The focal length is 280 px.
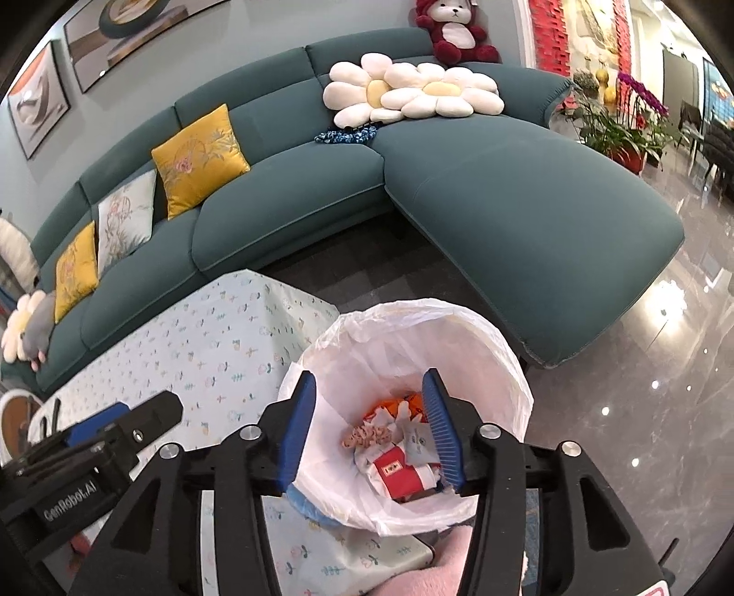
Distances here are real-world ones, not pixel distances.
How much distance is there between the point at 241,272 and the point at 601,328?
69.0 cm

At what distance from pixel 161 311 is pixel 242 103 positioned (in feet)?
3.359

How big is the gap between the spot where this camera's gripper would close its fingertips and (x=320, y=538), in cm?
21.5

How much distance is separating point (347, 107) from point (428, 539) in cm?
147.9

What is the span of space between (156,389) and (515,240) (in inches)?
27.34

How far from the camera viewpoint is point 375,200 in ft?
2.951

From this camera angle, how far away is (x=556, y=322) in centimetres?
39.3

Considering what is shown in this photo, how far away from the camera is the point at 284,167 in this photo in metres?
0.899

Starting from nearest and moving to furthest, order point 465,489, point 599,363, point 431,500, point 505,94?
1. point 465,489
2. point 431,500
3. point 599,363
4. point 505,94

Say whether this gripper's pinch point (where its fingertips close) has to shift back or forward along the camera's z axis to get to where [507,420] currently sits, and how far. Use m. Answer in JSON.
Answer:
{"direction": "forward", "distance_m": 0.124}

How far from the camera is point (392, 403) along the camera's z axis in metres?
0.443

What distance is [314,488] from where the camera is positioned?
0.224 metres

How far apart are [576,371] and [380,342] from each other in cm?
67.4

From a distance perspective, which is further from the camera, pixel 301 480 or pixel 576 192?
pixel 576 192

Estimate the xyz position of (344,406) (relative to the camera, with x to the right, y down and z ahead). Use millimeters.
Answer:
(-35, 140, 391)

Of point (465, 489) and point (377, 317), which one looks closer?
point (465, 489)

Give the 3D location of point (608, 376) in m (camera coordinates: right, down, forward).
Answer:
(0.715, 0.203, 0.610)

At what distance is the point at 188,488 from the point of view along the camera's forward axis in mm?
60

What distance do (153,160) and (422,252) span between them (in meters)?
1.382

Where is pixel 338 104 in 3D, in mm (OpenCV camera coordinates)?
(-138, -936, 1060)

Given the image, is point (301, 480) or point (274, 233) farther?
point (274, 233)

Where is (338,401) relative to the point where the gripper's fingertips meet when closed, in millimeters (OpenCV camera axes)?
(-43, 92, 249)

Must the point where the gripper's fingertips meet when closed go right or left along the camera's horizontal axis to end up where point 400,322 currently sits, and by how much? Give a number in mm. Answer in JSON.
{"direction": "right", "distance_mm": 36}

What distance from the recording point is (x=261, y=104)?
102.6 cm

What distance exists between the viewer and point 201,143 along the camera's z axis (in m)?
0.904

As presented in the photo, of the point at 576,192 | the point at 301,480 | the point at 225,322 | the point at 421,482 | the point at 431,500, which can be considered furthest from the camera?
the point at 576,192

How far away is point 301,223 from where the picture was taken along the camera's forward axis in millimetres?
860
